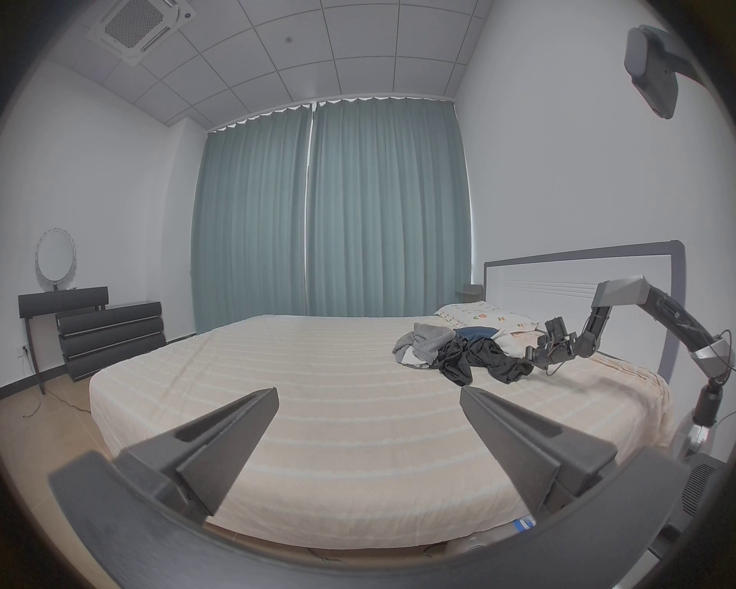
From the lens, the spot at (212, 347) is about 80.2cm away.
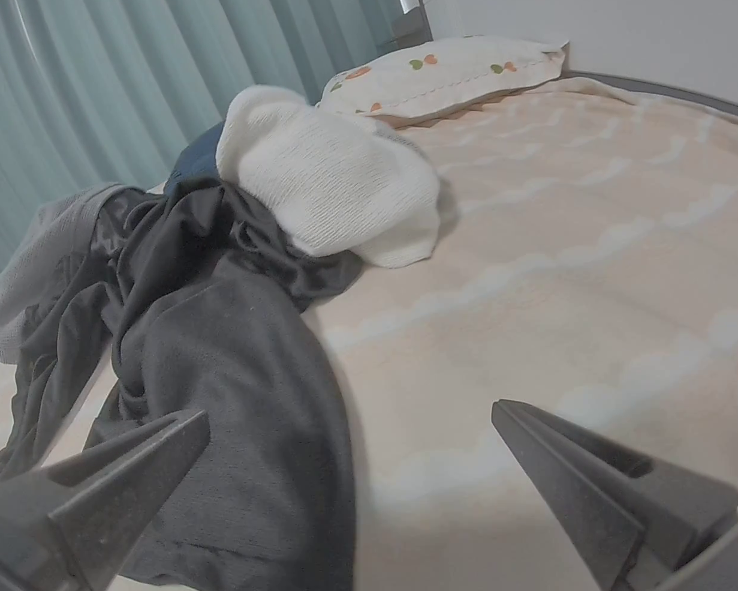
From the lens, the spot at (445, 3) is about 60.6cm away.
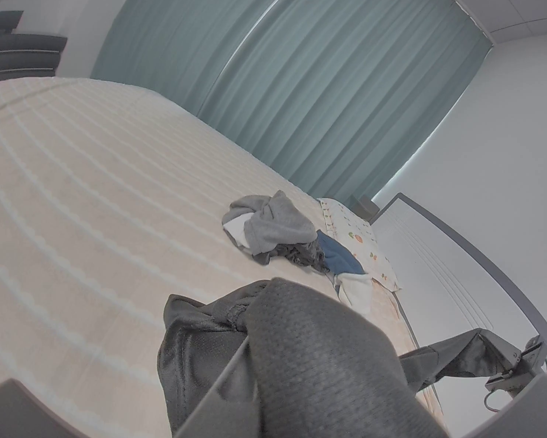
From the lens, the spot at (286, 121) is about 146.2cm away.
